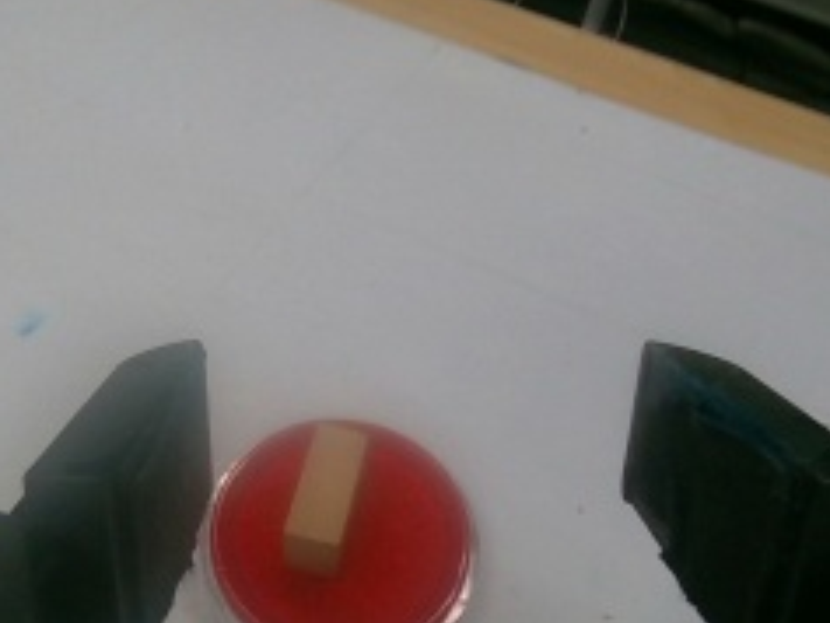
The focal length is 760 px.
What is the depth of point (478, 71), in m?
0.394
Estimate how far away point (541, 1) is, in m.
1.662
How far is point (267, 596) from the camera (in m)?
0.204
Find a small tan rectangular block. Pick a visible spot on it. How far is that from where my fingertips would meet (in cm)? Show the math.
Where the fingertips would meet: at (419, 432), depth ≈ 11.2 cm
Small tan rectangular block: at (316, 523), depth ≈ 19.4 cm
Forward = object depth - fingertip depth = 19.4 - 11.2 = 8.2 cm
Right of the fingertips ≈ -1.9 cm
Down from the fingertips ≈ 2.9 cm
Straight-line distance = √(forward² + right² + down²) = √(8.2² + (-1.9)² + 2.9²) = 8.9 cm
